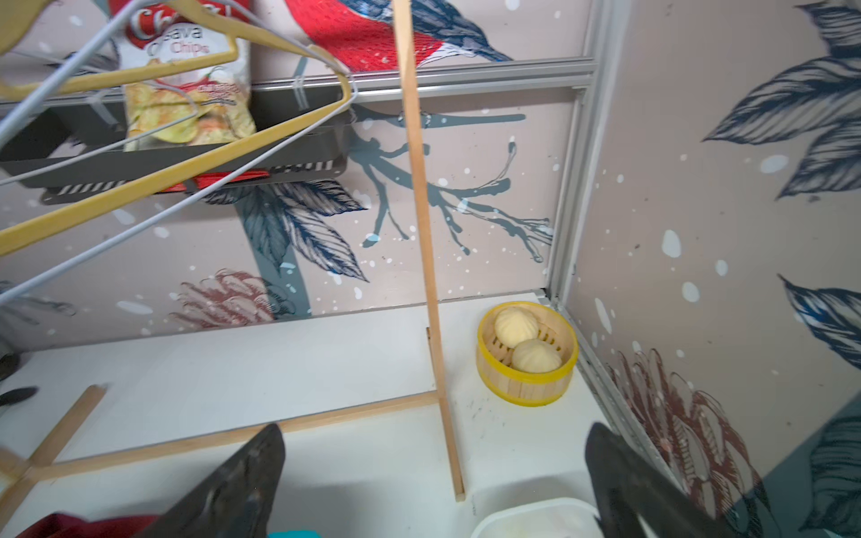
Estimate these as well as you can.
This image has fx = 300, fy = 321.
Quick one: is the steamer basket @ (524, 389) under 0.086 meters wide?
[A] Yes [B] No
[B]
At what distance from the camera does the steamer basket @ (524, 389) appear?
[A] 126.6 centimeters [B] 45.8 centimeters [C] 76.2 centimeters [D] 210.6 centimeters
[B]
